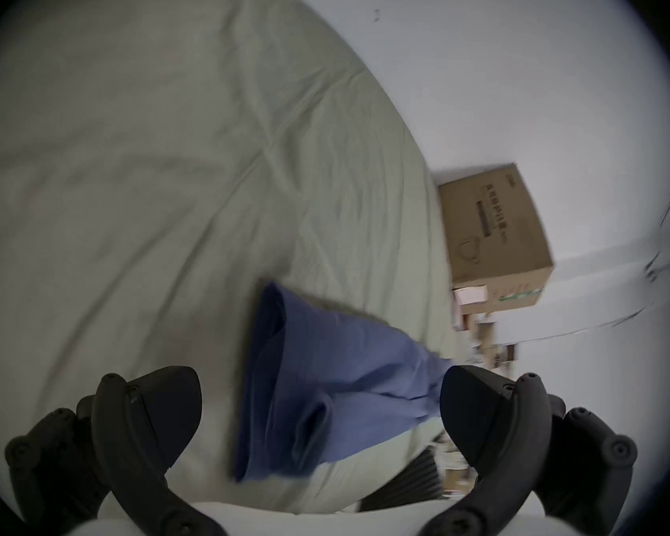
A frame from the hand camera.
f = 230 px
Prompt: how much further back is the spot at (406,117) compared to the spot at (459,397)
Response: Approx. 761 millimeters

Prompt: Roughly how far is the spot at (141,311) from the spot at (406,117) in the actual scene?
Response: Approx. 1098 millimeters

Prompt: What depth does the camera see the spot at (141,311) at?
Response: Approx. 86 millimeters

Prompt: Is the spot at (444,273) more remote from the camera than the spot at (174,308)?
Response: Yes

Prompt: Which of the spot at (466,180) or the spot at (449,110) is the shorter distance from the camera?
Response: The spot at (449,110)

